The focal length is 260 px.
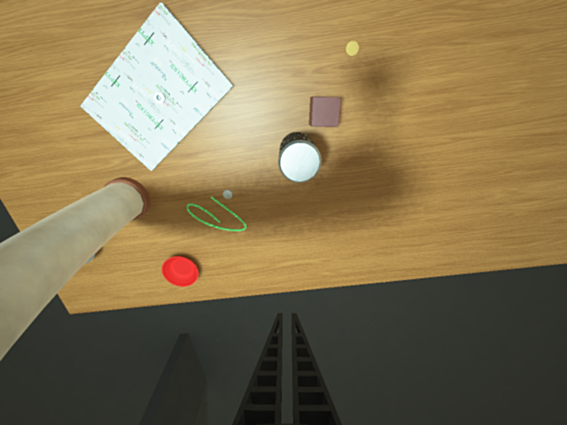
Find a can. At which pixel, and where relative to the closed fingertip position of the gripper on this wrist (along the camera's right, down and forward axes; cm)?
(299, 158), offset (2.1, -13.8, 24.7)

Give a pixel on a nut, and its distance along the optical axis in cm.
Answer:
(157, 99), 45.1 cm

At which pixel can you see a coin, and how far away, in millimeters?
[227, 194], 537 millimeters

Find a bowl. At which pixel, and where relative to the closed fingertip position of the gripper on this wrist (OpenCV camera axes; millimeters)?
(180,271), offset (-247, 84, 472)

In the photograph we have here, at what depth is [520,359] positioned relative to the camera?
163.0cm

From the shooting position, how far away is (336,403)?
1.810m

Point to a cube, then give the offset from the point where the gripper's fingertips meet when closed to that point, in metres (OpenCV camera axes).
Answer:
(324, 111), offset (0.067, -0.225, 0.291)

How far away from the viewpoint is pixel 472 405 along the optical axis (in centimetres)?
181.6

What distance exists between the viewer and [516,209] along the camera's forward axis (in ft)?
1.806

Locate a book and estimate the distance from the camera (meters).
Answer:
(151, 73), 0.441 meters

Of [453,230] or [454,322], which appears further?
[454,322]

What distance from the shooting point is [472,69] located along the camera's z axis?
0.447 metres

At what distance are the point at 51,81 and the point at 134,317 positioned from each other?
1.418m

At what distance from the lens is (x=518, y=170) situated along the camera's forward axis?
0.517m

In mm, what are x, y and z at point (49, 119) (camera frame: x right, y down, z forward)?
(-438, -173, 483)

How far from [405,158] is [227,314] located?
1330 mm

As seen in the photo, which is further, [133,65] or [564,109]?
[564,109]

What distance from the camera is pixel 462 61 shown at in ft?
1.452

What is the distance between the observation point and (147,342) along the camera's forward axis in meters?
1.581

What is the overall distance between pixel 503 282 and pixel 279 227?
4.901 feet

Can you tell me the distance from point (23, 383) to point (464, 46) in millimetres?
2826

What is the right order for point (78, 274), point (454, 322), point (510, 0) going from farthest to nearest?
point (454, 322) > point (78, 274) > point (510, 0)

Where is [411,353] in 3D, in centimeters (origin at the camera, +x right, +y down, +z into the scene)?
(79.9, 88.2, 161.2)
